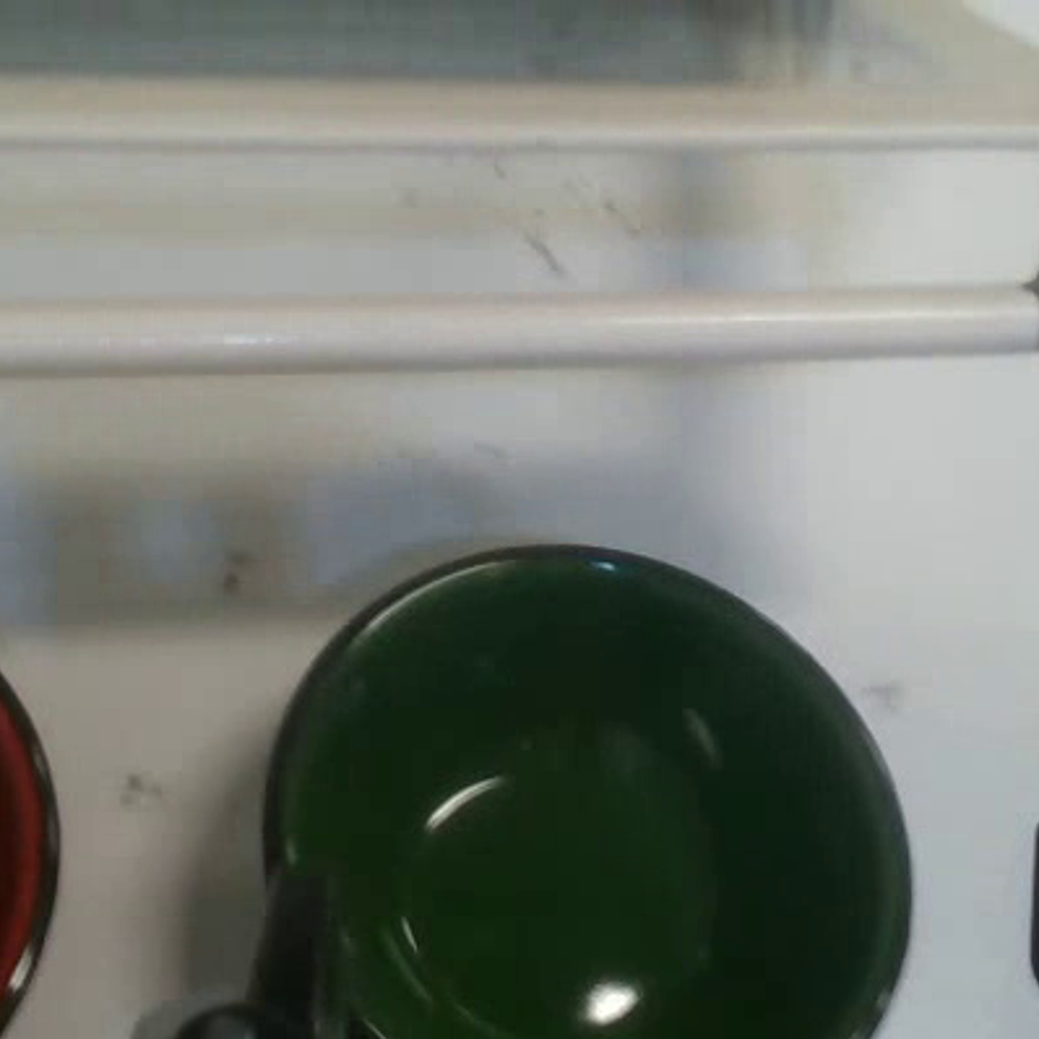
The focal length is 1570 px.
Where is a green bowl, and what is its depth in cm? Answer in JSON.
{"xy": [595, 839], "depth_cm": 42.5}
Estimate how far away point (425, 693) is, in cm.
41.3
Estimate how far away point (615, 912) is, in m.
0.42
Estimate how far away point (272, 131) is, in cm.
33.8
